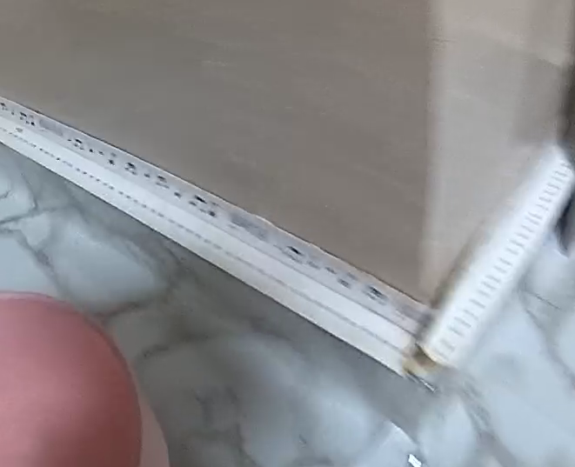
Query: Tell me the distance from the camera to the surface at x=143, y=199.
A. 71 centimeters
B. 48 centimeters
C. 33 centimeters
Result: C.
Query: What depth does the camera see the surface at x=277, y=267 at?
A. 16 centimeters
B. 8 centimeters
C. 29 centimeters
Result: C.
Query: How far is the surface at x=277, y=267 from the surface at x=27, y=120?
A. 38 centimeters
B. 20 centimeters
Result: B.
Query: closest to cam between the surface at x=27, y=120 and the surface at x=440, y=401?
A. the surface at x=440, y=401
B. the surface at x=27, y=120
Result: A.
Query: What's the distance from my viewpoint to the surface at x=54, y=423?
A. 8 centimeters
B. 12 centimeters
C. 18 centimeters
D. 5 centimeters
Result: C.
